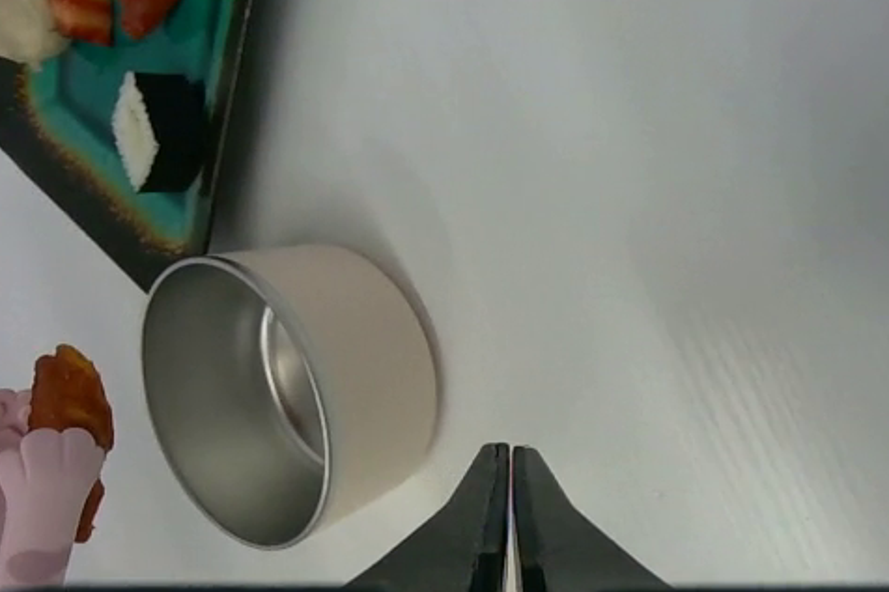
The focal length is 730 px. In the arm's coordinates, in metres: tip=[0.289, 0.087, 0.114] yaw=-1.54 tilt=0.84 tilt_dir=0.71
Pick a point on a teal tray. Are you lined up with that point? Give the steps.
Teal tray: at (232, 55)
Spot straight below the gripper: (701, 360)
Gap right in the image: about -0.188 m
Gap up in the image: about 0.105 m
Image right, in the arm's axes = (cos(yaw), sin(yaw)) = (cos(-1.54), sin(-1.54)) = (0.031, -1.000)
Image up, in the arm's axes = (-sin(yaw), cos(yaw)) = (1.000, 0.031)
Move = gap right * image right + gap up * image up = -0.188 * (0.031, -1.000) + 0.105 * (1.000, 0.031) = (0.099, 0.191) m
Goal = tip + move = (0.289, 0.087) + (0.099, 0.191) = (0.388, 0.278) m
Length of the move = sqrt(0.099^2 + 0.191^2) = 0.215 m
Lined up (within 0.02 m)? 0.215 >= 0.02, so no
